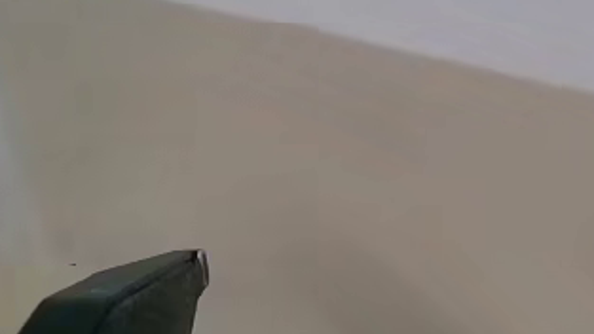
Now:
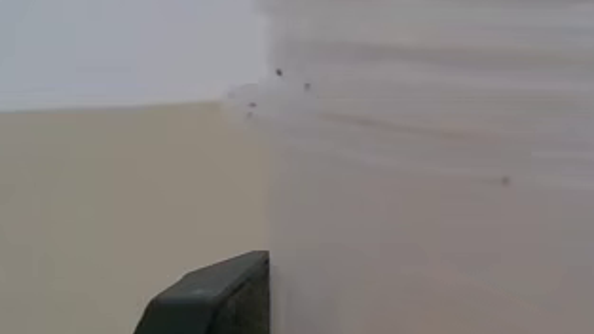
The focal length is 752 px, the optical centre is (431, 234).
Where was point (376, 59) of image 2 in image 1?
out of view
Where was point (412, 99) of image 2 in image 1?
out of view
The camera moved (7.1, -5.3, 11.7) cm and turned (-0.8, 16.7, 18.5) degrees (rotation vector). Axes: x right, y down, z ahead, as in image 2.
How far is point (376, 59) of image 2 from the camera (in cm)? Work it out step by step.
Match in image 1: out of view, so can't triangulate
Depth by eye: about 6.4 cm
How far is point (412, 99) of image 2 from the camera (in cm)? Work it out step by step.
Match in image 1: out of view, so can't triangulate
Depth by eye: about 6.4 cm
